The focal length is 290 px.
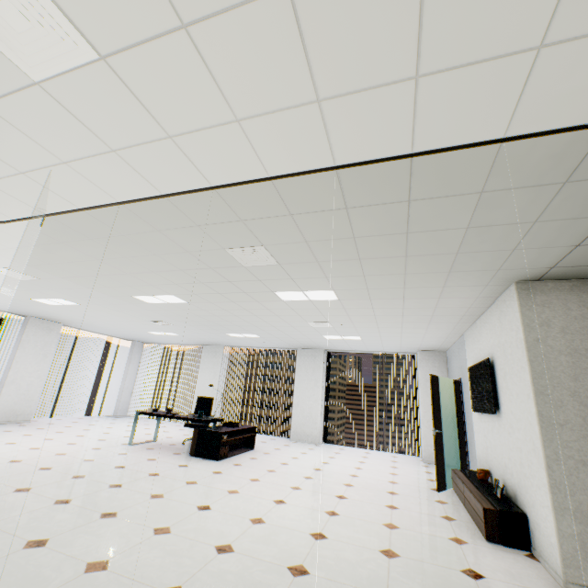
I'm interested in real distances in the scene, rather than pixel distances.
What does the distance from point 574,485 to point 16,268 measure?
25.6 ft

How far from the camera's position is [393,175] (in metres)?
2.10

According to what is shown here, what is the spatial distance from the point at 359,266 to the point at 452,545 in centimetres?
334

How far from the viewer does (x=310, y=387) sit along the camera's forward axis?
394 inches

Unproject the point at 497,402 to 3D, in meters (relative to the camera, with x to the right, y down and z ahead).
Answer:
(3.01, 1.61, 4.36)

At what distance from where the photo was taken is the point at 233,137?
6.22 ft

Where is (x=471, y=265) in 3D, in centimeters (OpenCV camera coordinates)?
(201, -32, 332)

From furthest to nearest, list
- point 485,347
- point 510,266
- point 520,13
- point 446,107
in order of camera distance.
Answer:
point 485,347 → point 510,266 → point 446,107 → point 520,13

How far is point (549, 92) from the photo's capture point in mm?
1468

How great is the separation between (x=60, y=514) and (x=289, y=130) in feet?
14.8

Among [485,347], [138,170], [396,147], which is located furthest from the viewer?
[485,347]

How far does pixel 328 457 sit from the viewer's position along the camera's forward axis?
24.4 feet

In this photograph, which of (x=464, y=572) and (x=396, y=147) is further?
(x=464, y=572)

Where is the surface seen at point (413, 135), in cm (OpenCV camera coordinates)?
(72, -95, 177)

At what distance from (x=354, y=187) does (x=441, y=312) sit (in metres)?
3.71

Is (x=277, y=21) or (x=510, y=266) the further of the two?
(x=510, y=266)

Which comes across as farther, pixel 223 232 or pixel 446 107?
pixel 223 232

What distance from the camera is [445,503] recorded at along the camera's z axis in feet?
15.5

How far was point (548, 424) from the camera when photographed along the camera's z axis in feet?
10.1

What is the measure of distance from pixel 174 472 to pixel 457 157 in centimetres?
600

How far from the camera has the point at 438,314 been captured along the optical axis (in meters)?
5.21

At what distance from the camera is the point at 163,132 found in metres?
1.91

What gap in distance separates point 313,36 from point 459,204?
5.42ft
